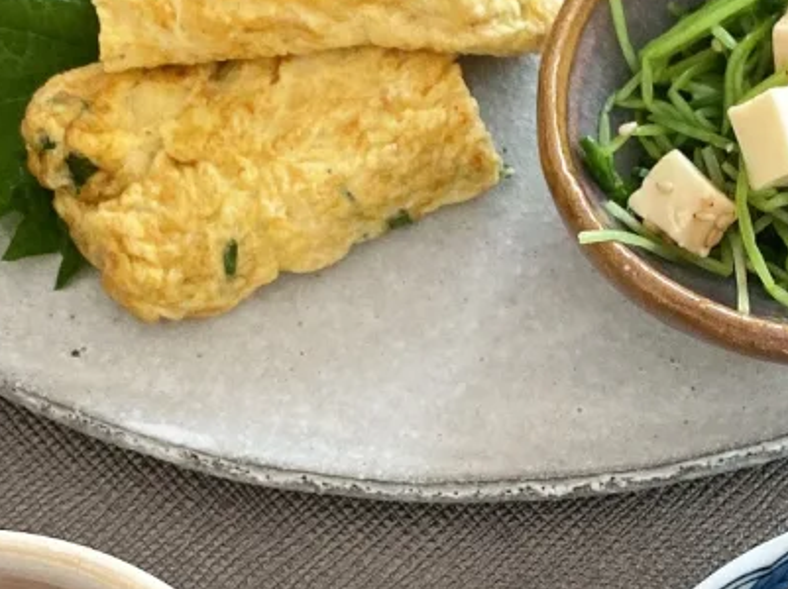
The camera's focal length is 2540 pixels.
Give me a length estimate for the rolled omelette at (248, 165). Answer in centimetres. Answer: 7.4 centimetres.
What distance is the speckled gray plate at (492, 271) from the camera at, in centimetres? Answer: 43.2 centimetres.
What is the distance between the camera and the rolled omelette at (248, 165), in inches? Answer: 16.5 inches.
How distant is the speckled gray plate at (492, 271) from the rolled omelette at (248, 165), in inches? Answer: 1.8 inches.
